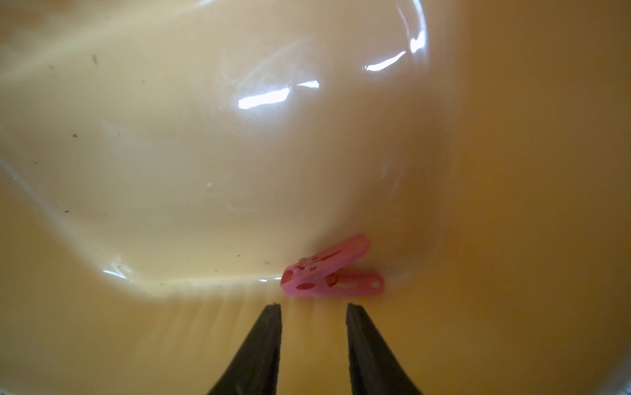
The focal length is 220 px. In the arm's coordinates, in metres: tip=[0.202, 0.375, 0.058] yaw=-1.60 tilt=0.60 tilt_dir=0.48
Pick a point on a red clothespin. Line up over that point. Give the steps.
Red clothespin: pixel (318, 276)
Spot straight below the gripper: (332, 291)
Offset right in the picture ≈ -0.006 m
Offset up in the picture ≈ 0.009 m
Picture right, in the arm's axes = (cos(yaw), sin(yaw)) = (cos(-1.60), sin(-1.60)) = (-0.029, -1.000)
Picture up, in the arm's axes = (-sin(yaw), cos(yaw)) = (1.000, -0.029)
Move = offset right · picture right + offset up · picture up = -0.006 · (-0.029, -1.000) + 0.009 · (1.000, -0.029) = (0.009, 0.006) m
Target = tip + move = (0.202, 0.375) + (0.009, 0.006) = (0.211, 0.381) m
Distance to move = √(0.009² + 0.006²) = 0.011 m
Lined up already (within 0.02 m)? 0.011 < 0.02, so yes
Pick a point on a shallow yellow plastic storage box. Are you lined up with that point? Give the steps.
Shallow yellow plastic storage box: pixel (218, 135)
Spot straight below the gripper: (332, 291)
Offset right in the picture ≈ -0.048 m
Offset up in the picture ≈ 0.078 m
Picture right, in the arm's axes = (cos(yaw), sin(yaw)) = (cos(-1.60), sin(-1.60)) = (-0.029, -1.000)
Picture up, in the arm's axes = (-sin(yaw), cos(yaw)) = (1.000, -0.029)
Move = offset right · picture right + offset up · picture up = -0.048 · (-0.029, -1.000) + 0.078 · (1.000, -0.029) = (0.079, 0.046) m
Target = tip + move = (0.202, 0.375) + (0.079, 0.046) = (0.281, 0.421) m
Distance to move = √(0.079² + 0.046²) = 0.091 m
Lined up (within 0.02 m)? 0.091 ≥ 0.02, so no
